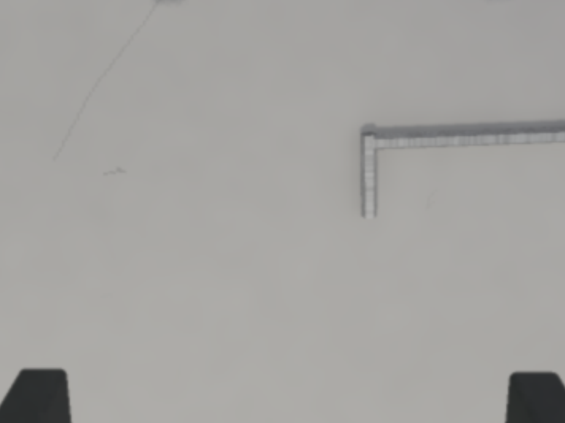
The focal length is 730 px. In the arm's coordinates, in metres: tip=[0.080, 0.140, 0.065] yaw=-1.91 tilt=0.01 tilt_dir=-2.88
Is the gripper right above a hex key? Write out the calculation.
Hex key: pixel (454, 140)
Where the gripper would land: (283, 195)
Gap right in the picture ≈ 0.051 m
Gap up in the picture ≈ 0.019 m
Picture right, in the arm's axes = (cos(yaw), sin(yaw)) = (cos(-1.91), sin(-1.91)) = (-0.333, -0.943)
Picture up, in the arm's axes = (-sin(yaw), cos(yaw)) = (0.943, -0.333)
Move = gap right × picture right + gap up × picture up = 0.051 × (-0.333, -0.943) + 0.019 × (0.943, -0.333) = (0.001, -0.054) m
Target = tip + move = (0.080, 0.140) + (0.001, -0.054) = (0.081, 0.086) m
Distance to move = √(0.001² + (-0.054)²) = 0.054 m
Lined up (within 0.02 m)? 0.054 ≥ 0.02, so no
